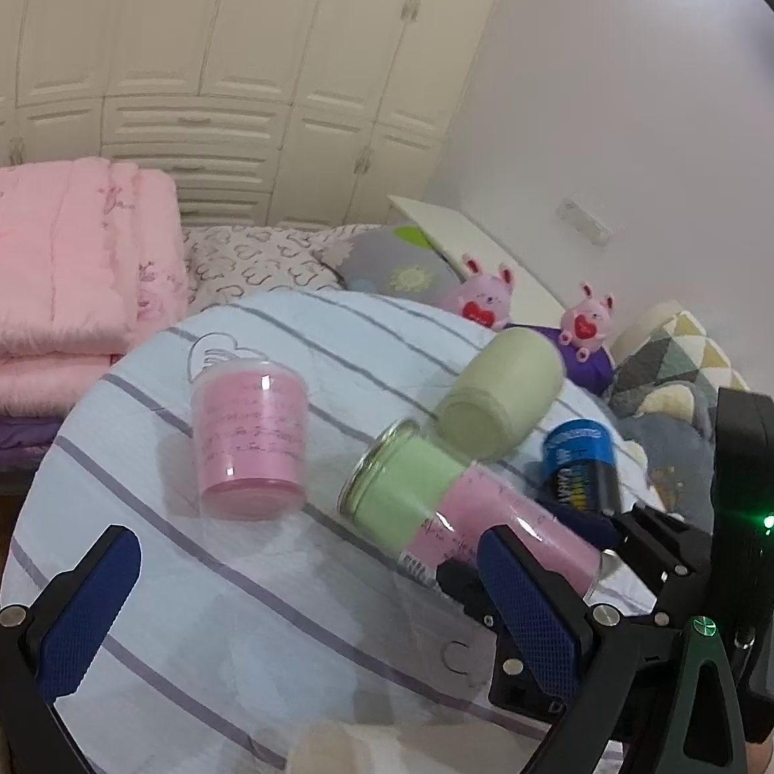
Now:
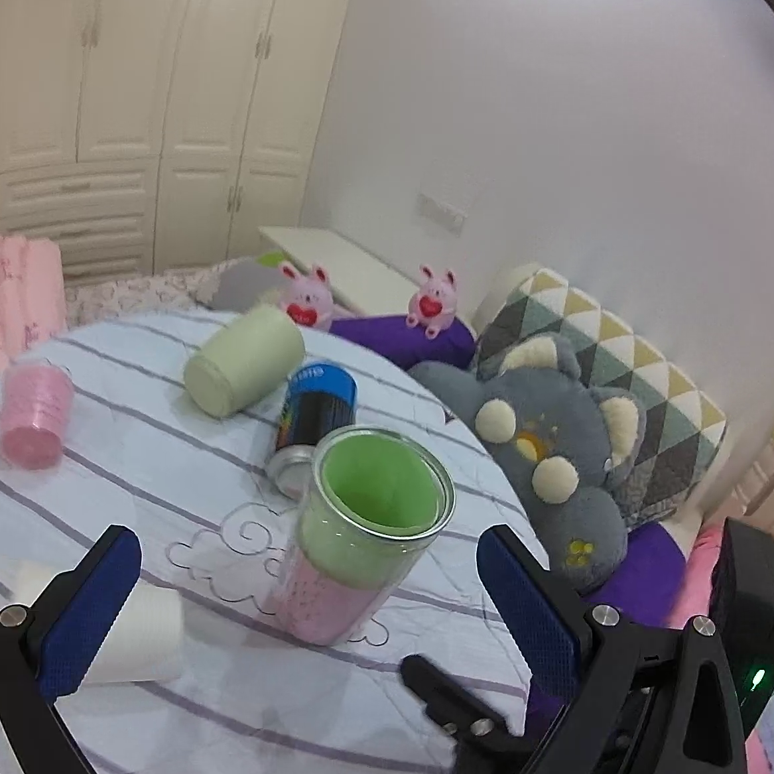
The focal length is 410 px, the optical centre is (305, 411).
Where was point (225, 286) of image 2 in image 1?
[358, 254]
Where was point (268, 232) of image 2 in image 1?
[399, 203]
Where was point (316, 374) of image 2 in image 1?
[591, 435]
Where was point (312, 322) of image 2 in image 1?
[489, 324]
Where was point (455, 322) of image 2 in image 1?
[600, 346]
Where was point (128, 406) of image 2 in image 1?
[365, 432]
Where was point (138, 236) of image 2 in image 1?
[256, 182]
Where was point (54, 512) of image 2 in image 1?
[287, 597]
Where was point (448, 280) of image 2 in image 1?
[607, 304]
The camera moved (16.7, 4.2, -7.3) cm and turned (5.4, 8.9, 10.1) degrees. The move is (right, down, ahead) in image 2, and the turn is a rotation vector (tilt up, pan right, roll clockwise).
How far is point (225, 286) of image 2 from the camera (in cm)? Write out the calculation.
In image 1: (358, 254)
Lens distortion: too large to triangulate
Estimated depth ≈ 132.2 cm
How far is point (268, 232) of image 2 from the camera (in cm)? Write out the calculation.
In image 1: (399, 203)
Lens distortion: too large to triangulate
Estimated depth ≈ 165.6 cm
